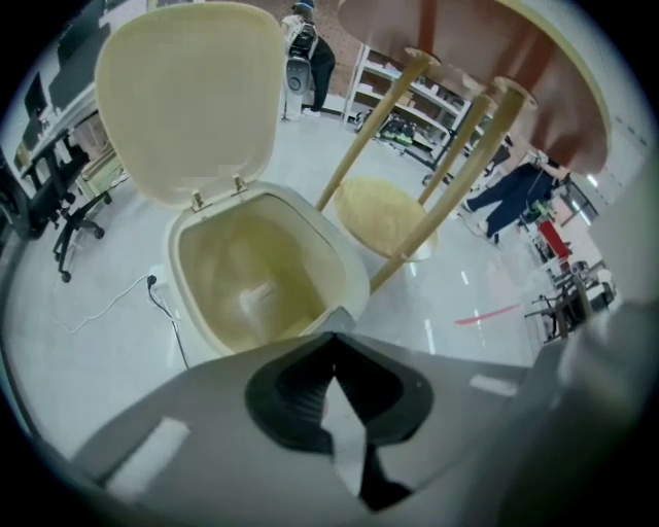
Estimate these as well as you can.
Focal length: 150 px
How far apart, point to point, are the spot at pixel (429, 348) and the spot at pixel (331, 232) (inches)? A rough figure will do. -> approximately 27 inches
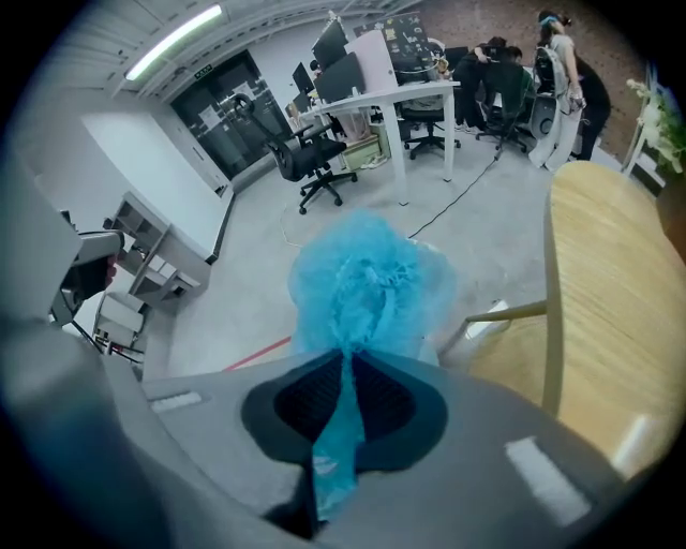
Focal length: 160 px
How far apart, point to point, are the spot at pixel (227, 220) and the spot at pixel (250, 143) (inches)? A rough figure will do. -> approximately 82 inches
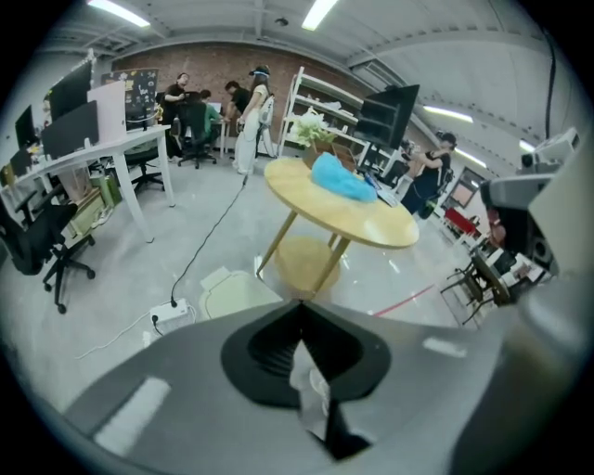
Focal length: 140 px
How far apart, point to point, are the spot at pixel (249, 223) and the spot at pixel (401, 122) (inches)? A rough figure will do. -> approximately 72 inches
